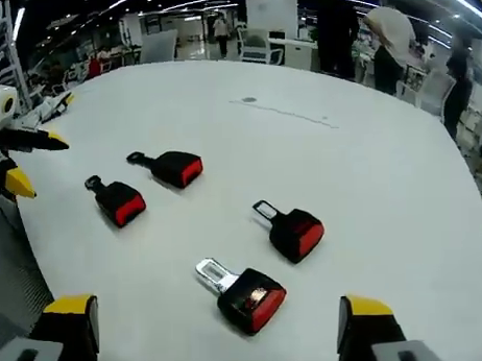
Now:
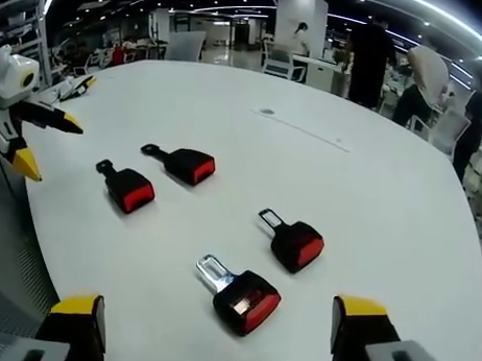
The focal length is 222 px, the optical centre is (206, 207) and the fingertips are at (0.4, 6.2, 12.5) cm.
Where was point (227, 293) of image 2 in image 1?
[231, 294]
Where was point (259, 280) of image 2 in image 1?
[261, 277]
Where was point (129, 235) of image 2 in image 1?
[125, 248]
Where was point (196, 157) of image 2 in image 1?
[183, 158]
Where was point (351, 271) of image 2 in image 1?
[354, 253]
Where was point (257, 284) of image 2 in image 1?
[260, 282]
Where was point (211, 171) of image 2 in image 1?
[199, 171]
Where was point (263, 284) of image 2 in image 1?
[266, 281]
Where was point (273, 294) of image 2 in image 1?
[278, 290]
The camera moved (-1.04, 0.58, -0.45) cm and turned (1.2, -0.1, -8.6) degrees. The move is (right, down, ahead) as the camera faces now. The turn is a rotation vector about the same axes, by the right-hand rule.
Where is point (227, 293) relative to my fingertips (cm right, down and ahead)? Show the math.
In image 1: (231, 294)
Lens distortion: too large to triangulate
Depth ≈ 18.9 cm
Right of the camera ≈ 2.0 cm
Down from the camera ≈ 7.8 cm
From the fingertips = (right, down, depth) - fingertips = (2.0, 7.8, 18.9) - (0.4, 6.2, 12.5) = (1.6, 1.6, 6.4) cm
If I closed now, would that point be between the fingertips? no
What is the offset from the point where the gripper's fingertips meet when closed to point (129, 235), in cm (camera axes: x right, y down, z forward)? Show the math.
In image 1: (125, 248)
Lens distortion: small
Corrected for the turn = (125, 248) rotated by (-1.2, 0.1, 8.6) degrees = (120, 240)
Parallax in x = 120 - 129 = -9 px, too small to triangulate
Depth ≈ 26.2 cm
Right of the camera ≈ -9.5 cm
Down from the camera ≈ 3.4 cm
From the fingertips = (right, down, depth) - fingertips = (-9.5, 3.4, 26.2) - (0.4, 6.2, 12.5) = (-9.9, -2.8, 13.7) cm
If I closed now, would that point be between the fingertips? no
